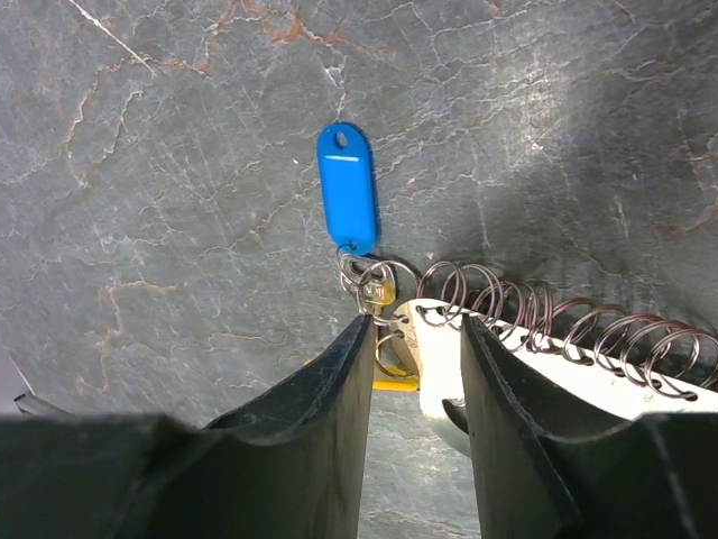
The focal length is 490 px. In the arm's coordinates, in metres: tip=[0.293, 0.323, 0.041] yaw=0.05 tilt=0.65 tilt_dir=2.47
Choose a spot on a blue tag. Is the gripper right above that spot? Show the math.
Blue tag: at (343, 156)
Spot straight below the gripper: (455, 289)
Error right in the image ≈ -0.043 m
Error up in the image ≈ 0.043 m
Image right, in the arm's axes = (cos(yaw), sin(yaw)) = (cos(0.05), sin(0.05)) = (0.999, 0.050)
Image up, in the arm's axes = (-sin(yaw), cos(yaw)) = (-0.050, 0.999)
Move = error right * image right + error up * image up = -0.043 * (0.999, 0.050) + 0.043 * (-0.050, 0.999) = (-0.045, 0.041) m
Goal = tip + move = (0.293, 0.323) + (-0.045, 0.041) = (0.248, 0.364) m
Length of the move = sqrt((-0.045)^2 + 0.041^2) = 0.061 m
Lined up (within 0.02 m)? 0.061 >= 0.02, so no
